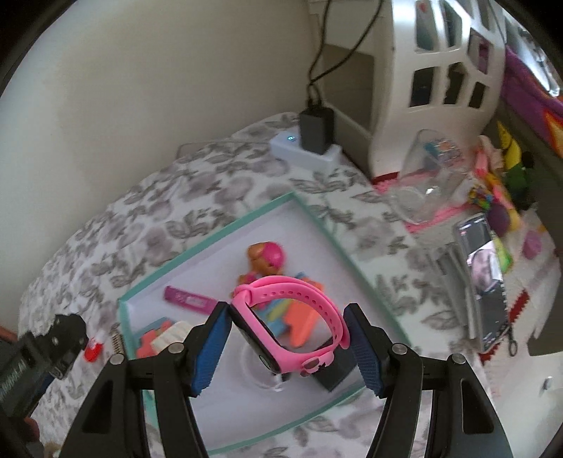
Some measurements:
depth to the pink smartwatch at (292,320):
20.8 centimetres.
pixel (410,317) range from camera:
20.9 centimetres.
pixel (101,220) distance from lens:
37.4 centimetres.
